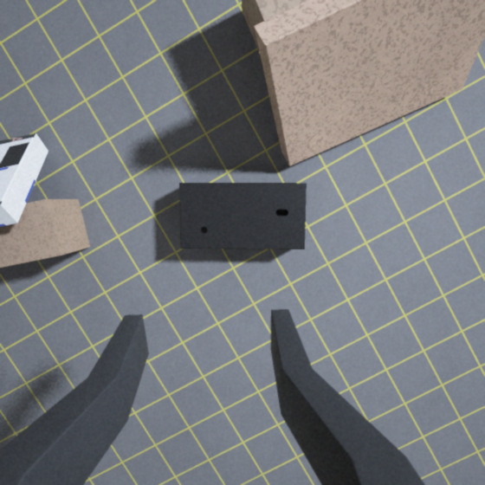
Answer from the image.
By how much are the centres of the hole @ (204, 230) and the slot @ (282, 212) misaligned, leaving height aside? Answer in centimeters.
approx. 5.5 cm
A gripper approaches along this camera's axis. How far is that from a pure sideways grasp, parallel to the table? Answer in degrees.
approx. 83°
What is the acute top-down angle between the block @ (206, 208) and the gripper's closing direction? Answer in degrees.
approx. 2°
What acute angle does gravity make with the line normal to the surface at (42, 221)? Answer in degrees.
approx. 0°
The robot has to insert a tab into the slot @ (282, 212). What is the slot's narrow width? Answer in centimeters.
approx. 0.5 cm
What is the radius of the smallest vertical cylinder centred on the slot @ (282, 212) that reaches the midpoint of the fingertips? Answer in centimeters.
approx. 5.0 cm
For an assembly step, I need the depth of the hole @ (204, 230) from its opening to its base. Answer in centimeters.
approx. 0.5 cm
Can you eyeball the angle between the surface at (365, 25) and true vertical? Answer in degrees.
approx. 32°
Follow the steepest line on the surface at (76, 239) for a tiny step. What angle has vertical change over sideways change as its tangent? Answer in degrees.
approx. 90°
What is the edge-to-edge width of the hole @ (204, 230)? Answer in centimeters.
approx. 0.5 cm
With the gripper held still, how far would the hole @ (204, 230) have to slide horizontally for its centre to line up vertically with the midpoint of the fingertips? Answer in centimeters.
approx. 3.0 cm
